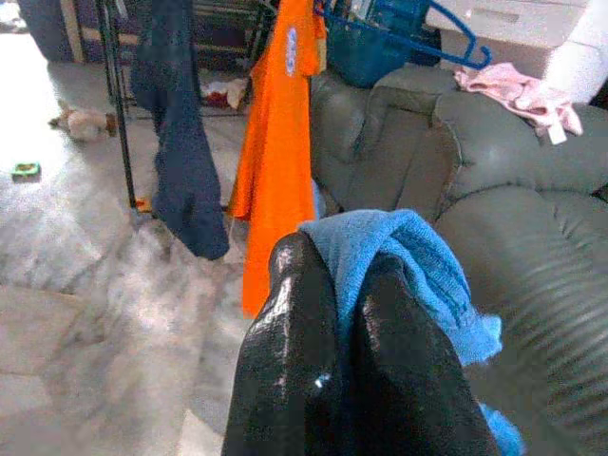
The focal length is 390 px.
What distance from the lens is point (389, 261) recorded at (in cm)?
7.8

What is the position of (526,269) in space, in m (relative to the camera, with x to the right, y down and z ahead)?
(0.402, 0.078, 0.708)

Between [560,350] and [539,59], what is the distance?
644 mm

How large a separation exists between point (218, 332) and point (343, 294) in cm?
93.1

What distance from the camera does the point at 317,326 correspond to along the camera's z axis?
2.45 inches

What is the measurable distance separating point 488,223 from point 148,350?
0.786 m

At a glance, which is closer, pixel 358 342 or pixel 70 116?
pixel 358 342

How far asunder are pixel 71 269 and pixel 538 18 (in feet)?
4.144

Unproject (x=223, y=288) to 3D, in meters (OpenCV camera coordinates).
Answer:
(-0.223, 0.164, 1.038)

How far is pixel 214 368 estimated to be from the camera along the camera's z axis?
87.5 centimetres

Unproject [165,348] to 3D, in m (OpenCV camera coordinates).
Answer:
(-0.325, 0.278, 0.890)

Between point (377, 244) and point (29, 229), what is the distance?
4.164 feet

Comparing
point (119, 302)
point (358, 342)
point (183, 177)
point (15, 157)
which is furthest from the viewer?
point (15, 157)

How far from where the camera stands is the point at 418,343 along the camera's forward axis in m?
0.061

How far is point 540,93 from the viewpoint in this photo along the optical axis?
853mm

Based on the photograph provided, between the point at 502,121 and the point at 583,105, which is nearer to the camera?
the point at 502,121

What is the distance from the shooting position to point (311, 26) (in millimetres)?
658

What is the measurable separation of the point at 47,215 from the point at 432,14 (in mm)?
1206

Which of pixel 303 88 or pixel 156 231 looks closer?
pixel 303 88

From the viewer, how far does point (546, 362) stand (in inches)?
26.28

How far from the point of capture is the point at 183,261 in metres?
1.081

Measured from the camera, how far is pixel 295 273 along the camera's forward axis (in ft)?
0.237

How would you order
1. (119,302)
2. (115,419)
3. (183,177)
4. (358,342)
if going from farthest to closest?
(119,302) → (115,419) → (183,177) → (358,342)
